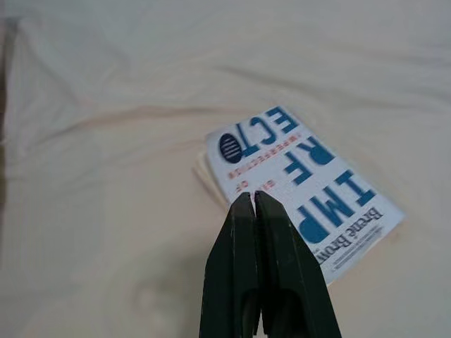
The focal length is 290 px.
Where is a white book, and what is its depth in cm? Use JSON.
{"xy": [268, 153], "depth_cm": 33.1}
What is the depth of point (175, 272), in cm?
30.6
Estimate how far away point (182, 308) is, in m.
0.289
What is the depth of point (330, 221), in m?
0.288
